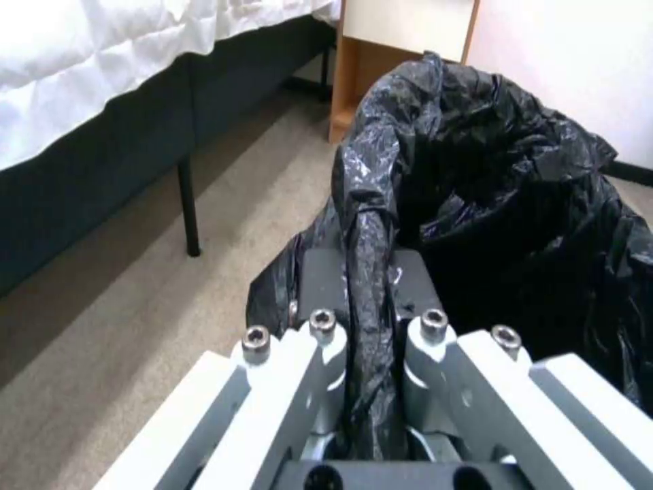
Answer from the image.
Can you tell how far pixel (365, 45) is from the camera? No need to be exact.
Maybe 53 in.

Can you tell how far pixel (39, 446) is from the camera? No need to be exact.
I'd say 17 in.

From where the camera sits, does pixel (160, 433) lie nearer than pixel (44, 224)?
Yes

